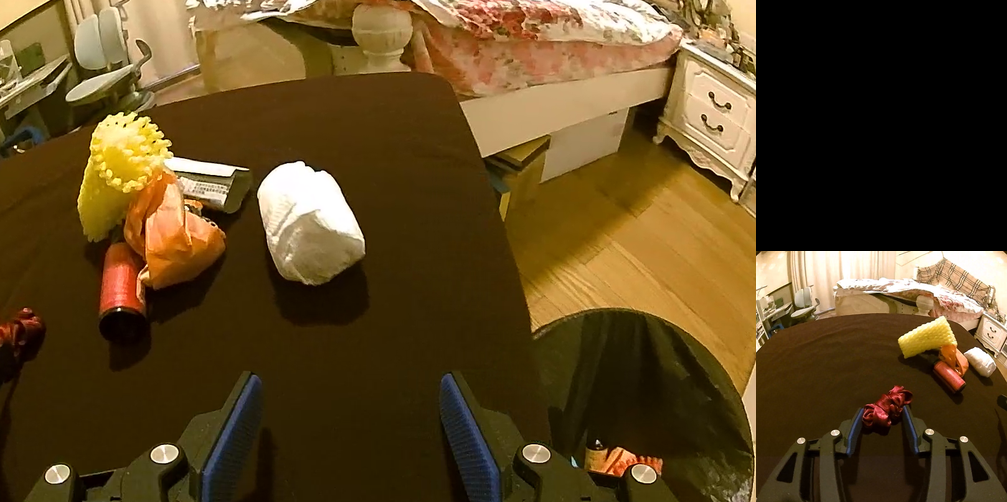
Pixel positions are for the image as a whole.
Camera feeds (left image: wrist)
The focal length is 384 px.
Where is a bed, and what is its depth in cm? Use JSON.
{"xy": [477, 21], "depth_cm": 53.1}
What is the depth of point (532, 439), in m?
0.112
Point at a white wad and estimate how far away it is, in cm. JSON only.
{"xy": [310, 229], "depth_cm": 14.2}
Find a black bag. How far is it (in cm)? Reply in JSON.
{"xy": [657, 374], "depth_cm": 25.6}
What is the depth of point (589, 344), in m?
0.282
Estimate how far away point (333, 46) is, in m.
0.698
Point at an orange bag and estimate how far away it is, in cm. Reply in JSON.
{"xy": [173, 232], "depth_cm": 15.9}
